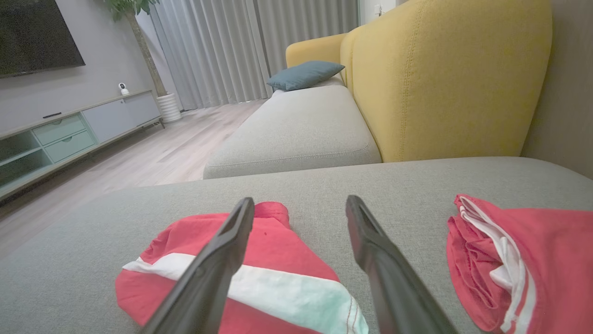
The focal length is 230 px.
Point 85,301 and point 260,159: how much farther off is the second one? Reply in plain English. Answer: Depth-wise, point 260,159 exceeds point 85,301 by 15.9 in.
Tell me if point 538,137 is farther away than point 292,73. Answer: No.
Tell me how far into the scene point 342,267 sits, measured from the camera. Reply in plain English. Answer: Along the camera's viewing axis, point 342,267 is 9.9 in out.
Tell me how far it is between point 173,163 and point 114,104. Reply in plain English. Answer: The estimated distance from point 114,104 to point 173,163 is 49.3 in.
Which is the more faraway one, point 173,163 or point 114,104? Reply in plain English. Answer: Between point 173,163 and point 114,104, the greater distance from the camera belongs to point 114,104.
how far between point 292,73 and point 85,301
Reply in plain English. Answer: The distance of point 292,73 from point 85,301 is about 69.0 in.
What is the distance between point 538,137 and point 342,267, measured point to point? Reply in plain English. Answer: Point 538,137 and point 342,267 sit about 22.7 in from each other.
